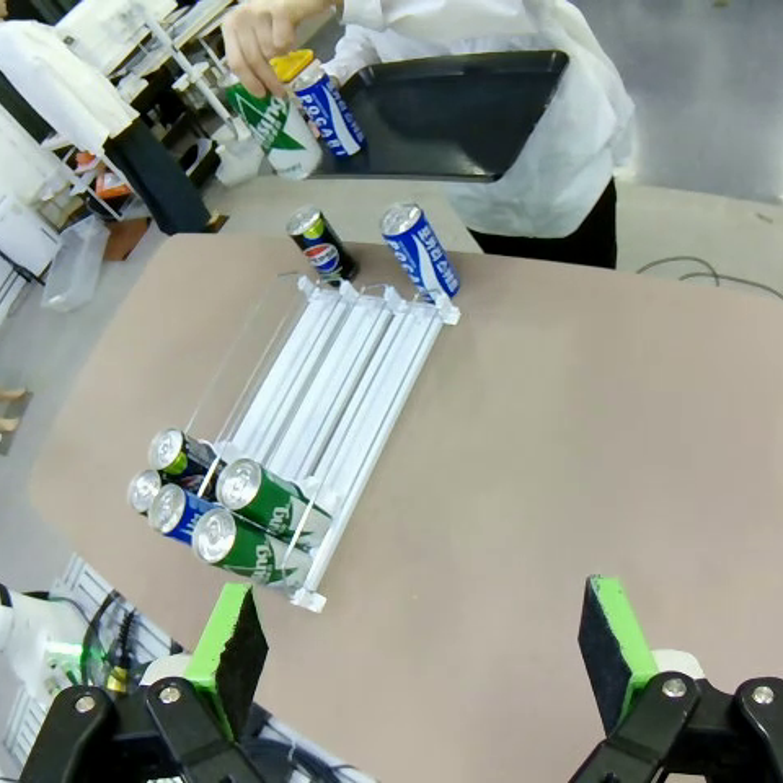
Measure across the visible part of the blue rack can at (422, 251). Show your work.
Physical size ≈ 5.1 cm
Edge pixels: (401, 264), (439, 242)
Size in pixels = √((439 − 401)² + (264 − 242)²) = 44 px
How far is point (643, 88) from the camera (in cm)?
207.1
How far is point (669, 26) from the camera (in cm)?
222.5
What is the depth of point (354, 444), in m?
0.667
